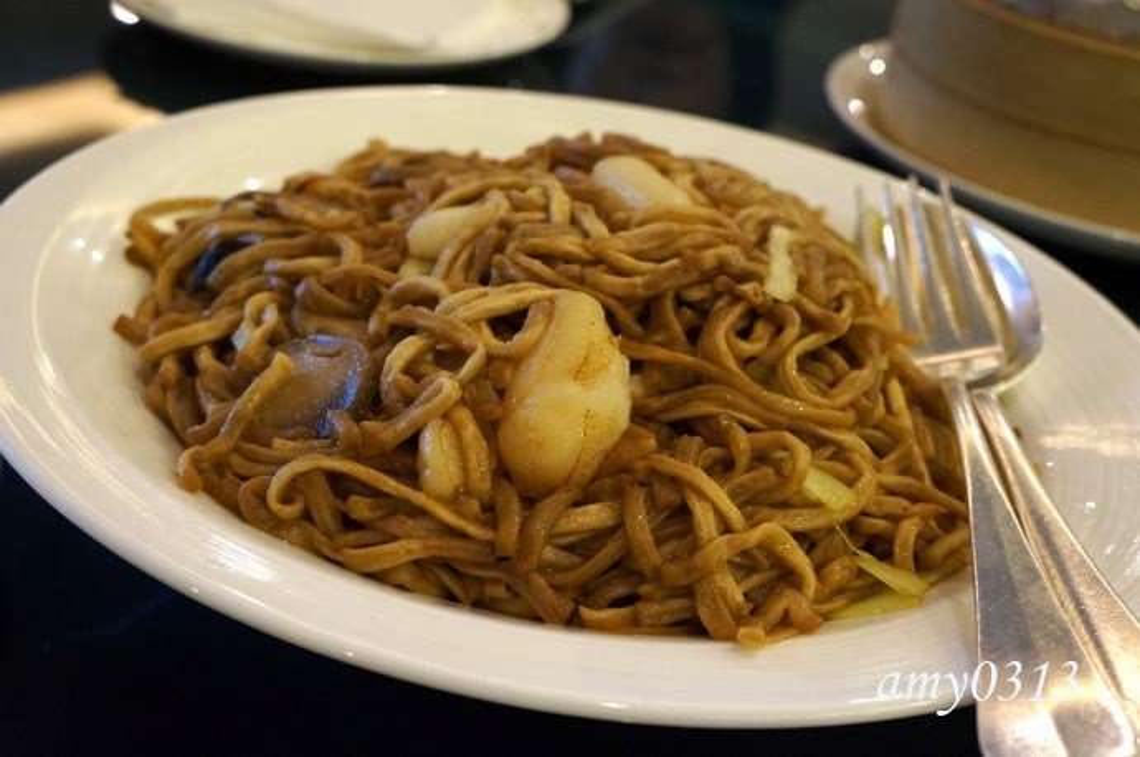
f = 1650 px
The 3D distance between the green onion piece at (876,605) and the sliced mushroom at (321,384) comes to 13 cm.
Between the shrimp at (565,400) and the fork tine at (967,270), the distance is 16 cm.
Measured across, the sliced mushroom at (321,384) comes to 2 cm.
